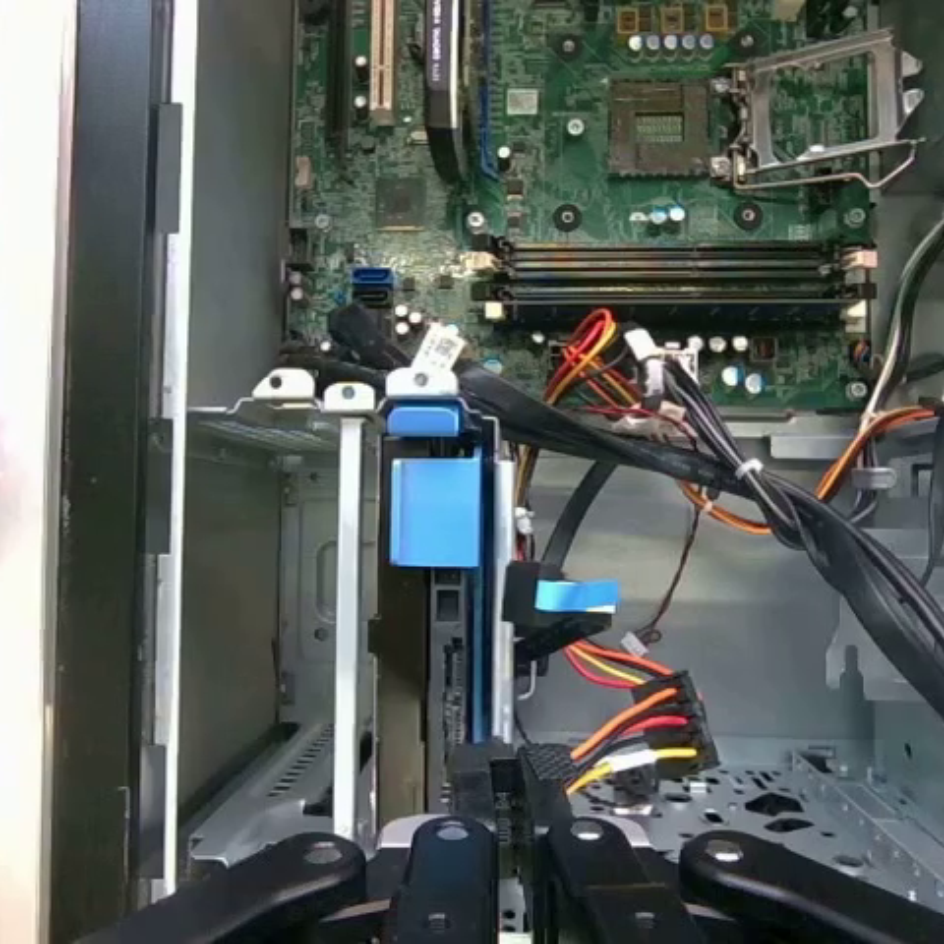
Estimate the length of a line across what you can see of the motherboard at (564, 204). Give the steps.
True span: about 24.4 cm
Edge pixels: (292, 204), (870, 204)
Span in the image = 870 - 292 = 578 px
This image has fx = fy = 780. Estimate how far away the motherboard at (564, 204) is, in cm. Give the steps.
Depth = focal length * true span / span in the image = 780 * 24.4 / 578 = 32.9 cm
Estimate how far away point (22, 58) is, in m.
0.373
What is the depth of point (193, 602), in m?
0.247
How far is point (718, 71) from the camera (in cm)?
32.9
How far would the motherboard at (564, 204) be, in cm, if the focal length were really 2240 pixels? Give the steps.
Depth = focal length * true span / span in the image = 2240 * 24.4 / 578 = 94.6 cm
